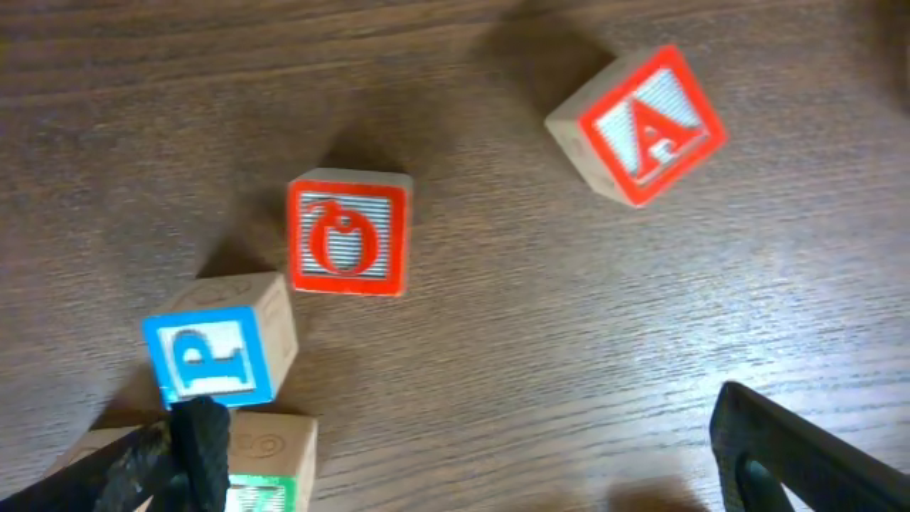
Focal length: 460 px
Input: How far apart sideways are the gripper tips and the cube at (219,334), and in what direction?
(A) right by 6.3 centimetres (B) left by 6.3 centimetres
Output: (B) left by 6.3 centimetres
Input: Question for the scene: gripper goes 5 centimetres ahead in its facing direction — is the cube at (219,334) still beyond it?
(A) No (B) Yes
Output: (A) No
